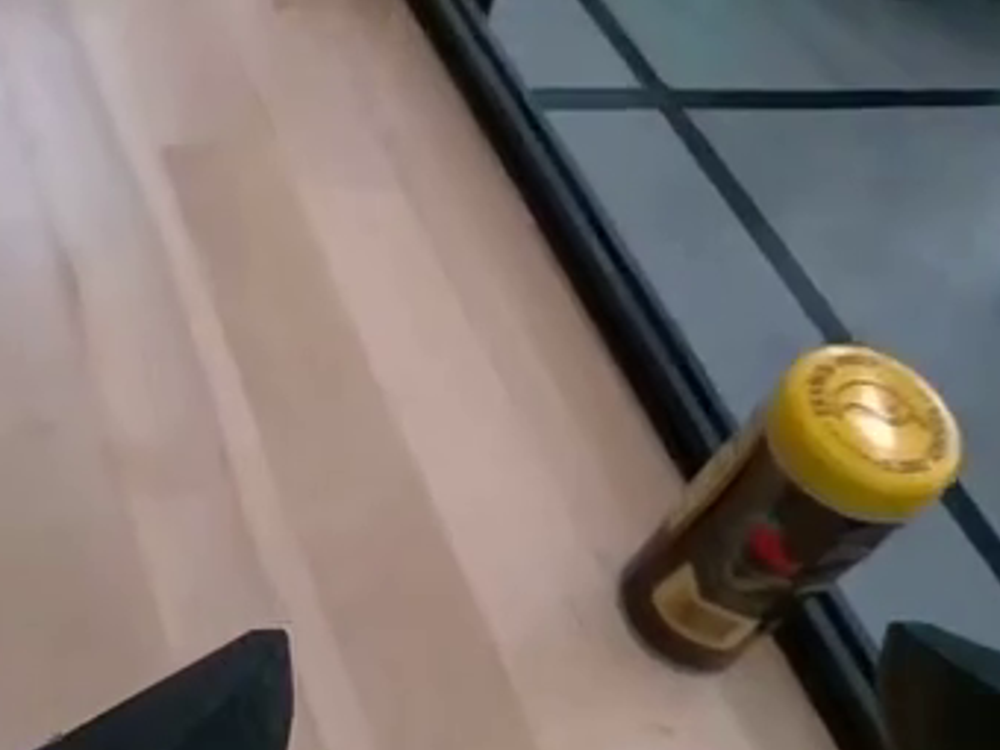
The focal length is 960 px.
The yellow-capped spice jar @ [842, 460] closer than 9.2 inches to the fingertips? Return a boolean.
True
